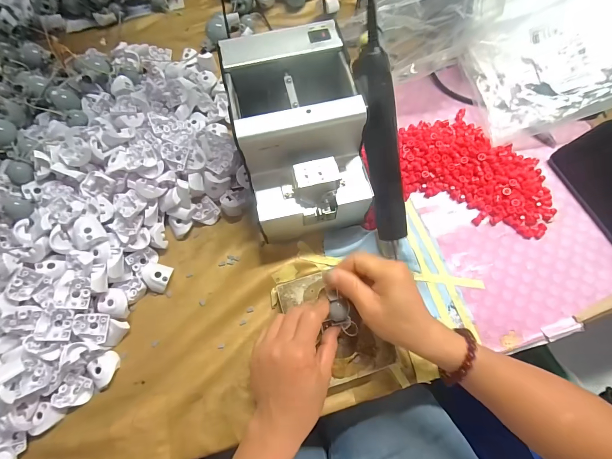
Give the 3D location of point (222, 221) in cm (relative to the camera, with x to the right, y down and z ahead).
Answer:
(-10.9, -1.0, 41.9)

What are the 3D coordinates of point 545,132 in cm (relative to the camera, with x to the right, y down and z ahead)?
(33.7, -13.6, 45.4)

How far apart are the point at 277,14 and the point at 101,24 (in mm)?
312

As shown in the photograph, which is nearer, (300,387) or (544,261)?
(300,387)

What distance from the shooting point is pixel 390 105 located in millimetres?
343

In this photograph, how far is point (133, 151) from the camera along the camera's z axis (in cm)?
38.8

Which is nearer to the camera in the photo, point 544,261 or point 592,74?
point 544,261

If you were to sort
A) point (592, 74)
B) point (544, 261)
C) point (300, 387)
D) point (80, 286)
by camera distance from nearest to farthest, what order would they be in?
point (300, 387) → point (80, 286) → point (544, 261) → point (592, 74)

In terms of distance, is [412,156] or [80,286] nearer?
[80,286]

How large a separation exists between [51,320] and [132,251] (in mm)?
102

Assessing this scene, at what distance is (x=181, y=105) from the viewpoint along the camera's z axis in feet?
1.474

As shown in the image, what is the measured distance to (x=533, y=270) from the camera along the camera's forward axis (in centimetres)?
38.9

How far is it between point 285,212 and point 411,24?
0.351 meters

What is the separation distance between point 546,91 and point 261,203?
0.421 meters

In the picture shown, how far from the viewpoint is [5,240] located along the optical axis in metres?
0.359

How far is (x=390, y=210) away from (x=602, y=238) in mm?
281

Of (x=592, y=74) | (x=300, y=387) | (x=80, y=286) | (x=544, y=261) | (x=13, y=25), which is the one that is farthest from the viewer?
(x=13, y=25)

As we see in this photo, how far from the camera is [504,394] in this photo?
28.0 centimetres

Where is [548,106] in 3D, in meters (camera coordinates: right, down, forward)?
(0.332, -0.168, 0.440)

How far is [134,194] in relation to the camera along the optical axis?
1.270 feet

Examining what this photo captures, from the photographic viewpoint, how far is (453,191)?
42.5cm

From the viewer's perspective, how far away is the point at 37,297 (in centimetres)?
34.5

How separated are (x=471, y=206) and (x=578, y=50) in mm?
274
